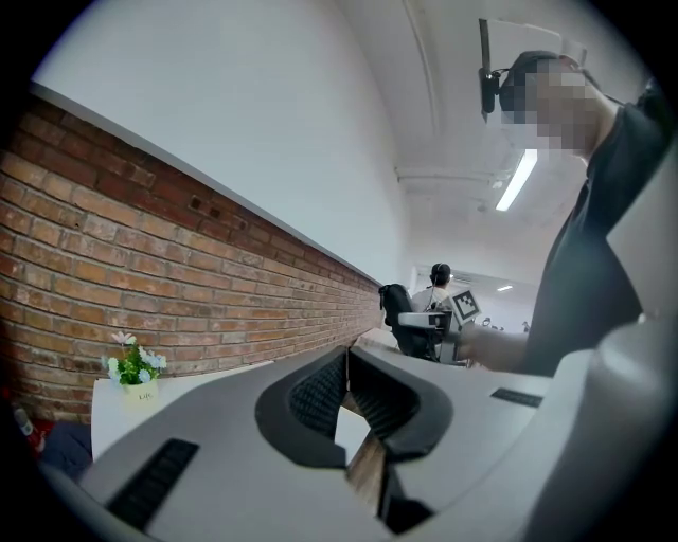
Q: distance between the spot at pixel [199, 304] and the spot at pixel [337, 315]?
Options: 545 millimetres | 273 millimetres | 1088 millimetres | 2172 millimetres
1088 millimetres
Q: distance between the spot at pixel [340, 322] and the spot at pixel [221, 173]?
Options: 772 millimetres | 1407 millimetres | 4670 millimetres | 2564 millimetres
1407 millimetres
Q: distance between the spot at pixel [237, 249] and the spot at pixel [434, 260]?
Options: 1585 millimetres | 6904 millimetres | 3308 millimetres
3308 millimetres
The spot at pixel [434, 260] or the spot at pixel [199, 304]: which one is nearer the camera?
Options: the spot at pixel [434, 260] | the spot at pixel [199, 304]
the spot at pixel [199, 304]
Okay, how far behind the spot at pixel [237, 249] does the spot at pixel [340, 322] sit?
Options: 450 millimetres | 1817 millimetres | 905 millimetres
905 millimetres
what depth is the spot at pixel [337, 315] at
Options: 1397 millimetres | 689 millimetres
1397 millimetres
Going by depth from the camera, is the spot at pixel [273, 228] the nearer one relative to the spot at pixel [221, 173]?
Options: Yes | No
No
